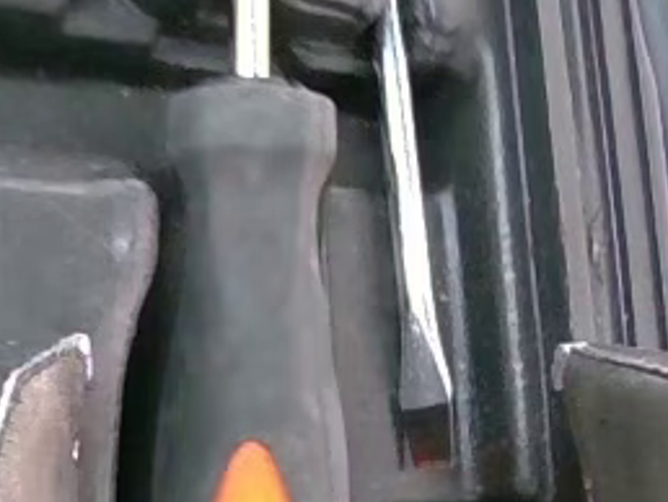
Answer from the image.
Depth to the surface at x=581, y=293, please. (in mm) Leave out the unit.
137
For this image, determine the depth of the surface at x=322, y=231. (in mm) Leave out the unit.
133
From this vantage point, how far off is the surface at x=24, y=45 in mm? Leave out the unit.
126
